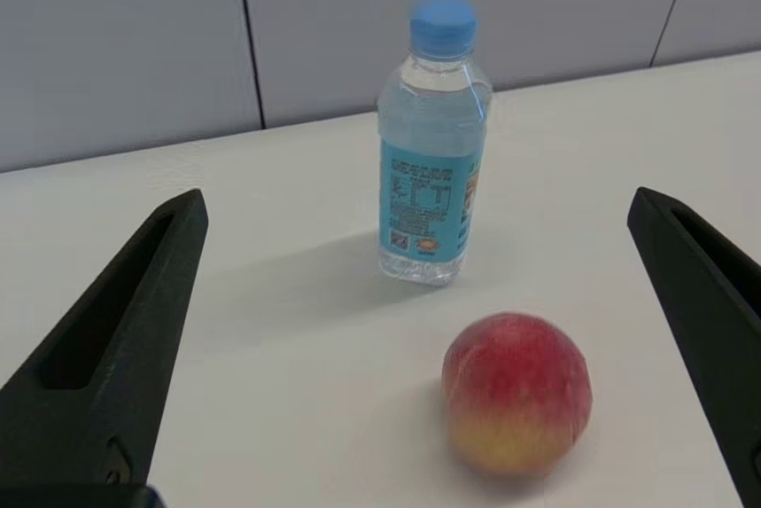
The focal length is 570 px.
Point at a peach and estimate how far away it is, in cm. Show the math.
Pixel: (513, 372)
Edge pixels: (517, 313), (517, 475)
Span in pixels = 475 − 313 = 162 px
True span ≈ 7.5 cm
Distance from the camera = focal length × true span ÷ span in pixels = 570 × 7.5 ÷ 162 = 26.4 cm
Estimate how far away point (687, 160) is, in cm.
48.5
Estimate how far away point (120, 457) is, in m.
0.076
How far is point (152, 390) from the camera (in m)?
0.088
